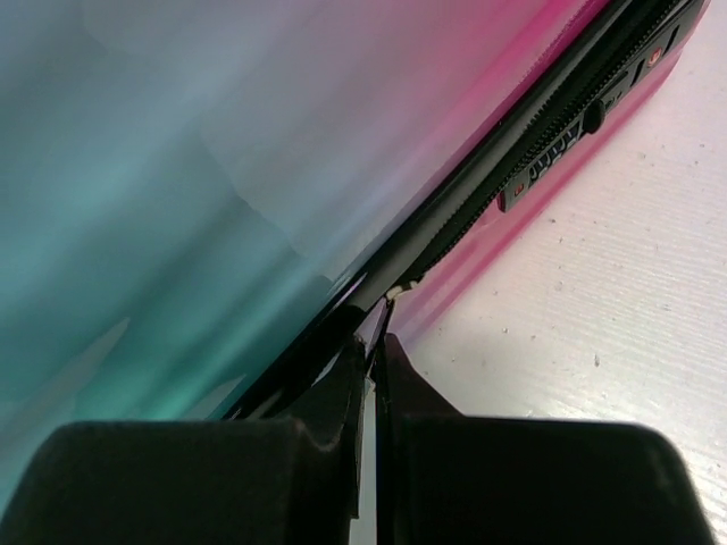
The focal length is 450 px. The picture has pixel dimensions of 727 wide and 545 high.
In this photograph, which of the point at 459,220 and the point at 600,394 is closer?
the point at 459,220

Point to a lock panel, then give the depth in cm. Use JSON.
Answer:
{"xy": [569, 142], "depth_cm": 17.1}

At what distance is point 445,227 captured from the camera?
15.2 cm

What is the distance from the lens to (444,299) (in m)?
0.225

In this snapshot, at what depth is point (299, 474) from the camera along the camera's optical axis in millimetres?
38

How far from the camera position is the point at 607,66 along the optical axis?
152 mm

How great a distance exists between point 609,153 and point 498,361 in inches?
4.91

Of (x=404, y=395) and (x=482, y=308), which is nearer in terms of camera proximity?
(x=404, y=395)

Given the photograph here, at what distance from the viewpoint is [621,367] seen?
0.669 feet

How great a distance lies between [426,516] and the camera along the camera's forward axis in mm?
31

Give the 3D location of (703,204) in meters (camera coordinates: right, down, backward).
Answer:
(0.162, -0.034, -0.214)

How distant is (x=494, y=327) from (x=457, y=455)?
20.0cm

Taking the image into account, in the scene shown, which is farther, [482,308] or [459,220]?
[482,308]

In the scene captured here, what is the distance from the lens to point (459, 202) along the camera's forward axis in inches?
5.93

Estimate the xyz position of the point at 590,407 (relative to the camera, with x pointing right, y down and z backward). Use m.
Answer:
(0.101, 0.060, -0.203)

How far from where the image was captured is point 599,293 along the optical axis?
8.48 inches

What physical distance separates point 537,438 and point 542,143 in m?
0.145

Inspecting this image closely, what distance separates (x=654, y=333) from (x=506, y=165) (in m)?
0.118
